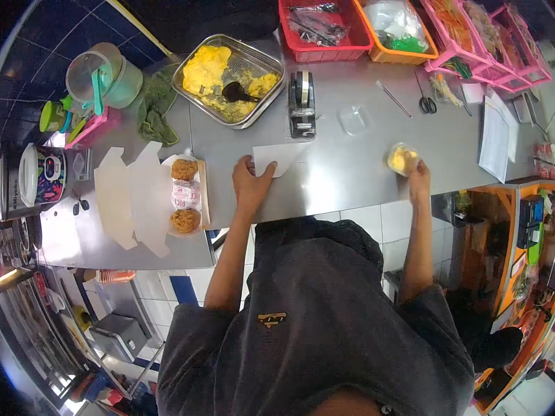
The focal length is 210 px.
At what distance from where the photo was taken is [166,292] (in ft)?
4.976

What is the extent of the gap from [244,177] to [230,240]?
137mm

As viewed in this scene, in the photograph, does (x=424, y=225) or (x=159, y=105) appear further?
(x=159, y=105)

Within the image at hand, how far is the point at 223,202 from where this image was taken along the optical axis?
0.561 m

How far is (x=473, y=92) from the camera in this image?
44.0 cm

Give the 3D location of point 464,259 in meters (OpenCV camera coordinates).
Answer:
(1.362, 0.385, 1.085)

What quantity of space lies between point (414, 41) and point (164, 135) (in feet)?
2.495

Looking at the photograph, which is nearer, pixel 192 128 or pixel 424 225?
pixel 424 225

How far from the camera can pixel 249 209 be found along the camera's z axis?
0.426 m

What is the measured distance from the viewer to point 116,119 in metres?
0.582

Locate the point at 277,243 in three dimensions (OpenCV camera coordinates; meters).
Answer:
(-0.001, 0.085, 0.514)

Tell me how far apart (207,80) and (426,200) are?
64.3 centimetres

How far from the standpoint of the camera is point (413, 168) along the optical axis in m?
0.432

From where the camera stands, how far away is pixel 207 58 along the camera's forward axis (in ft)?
1.537

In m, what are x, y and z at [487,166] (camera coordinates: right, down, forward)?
(0.718, -0.144, 0.451)

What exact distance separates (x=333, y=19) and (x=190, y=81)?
466 mm

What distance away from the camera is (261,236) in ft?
2.105

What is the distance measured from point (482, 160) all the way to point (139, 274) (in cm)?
228.3

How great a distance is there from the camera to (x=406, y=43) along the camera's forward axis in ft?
1.190

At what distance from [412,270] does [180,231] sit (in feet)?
1.822
